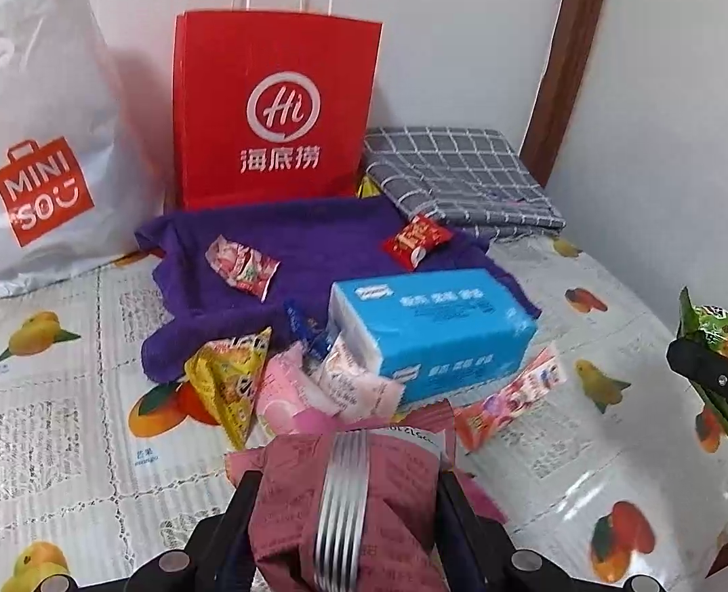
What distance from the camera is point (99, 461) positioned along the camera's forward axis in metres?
0.219

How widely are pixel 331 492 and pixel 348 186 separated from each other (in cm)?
50.1

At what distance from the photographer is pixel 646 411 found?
0.347m

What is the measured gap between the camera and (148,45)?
39.6 centimetres

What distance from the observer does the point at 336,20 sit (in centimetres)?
39.9

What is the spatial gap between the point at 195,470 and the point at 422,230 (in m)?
0.356

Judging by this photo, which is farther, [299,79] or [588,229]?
[588,229]

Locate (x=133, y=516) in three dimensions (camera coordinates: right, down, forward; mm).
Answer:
(-138, 125, 195)

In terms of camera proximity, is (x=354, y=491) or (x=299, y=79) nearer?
(x=354, y=491)

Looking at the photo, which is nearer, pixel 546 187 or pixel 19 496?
pixel 19 496

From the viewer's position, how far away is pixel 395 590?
64mm

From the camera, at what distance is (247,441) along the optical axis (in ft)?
0.848

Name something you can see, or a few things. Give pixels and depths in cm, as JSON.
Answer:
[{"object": "fruit-print tablecloth", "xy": [38, 419], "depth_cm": 23.1}, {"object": "dusty-pink snack packet", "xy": [356, 535], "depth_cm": 7.1}, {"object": "red sweet", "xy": [414, 237], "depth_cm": 47.7}, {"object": "yellow triangular packet", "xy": [234, 371], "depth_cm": 24.8}]

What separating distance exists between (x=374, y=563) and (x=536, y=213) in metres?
0.656

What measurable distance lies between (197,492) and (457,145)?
655 mm

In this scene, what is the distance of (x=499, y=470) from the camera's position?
268 millimetres

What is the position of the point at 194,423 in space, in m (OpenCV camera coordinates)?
(-0.117, 0.085, 0.261)

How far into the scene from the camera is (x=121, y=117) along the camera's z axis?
33.5 centimetres
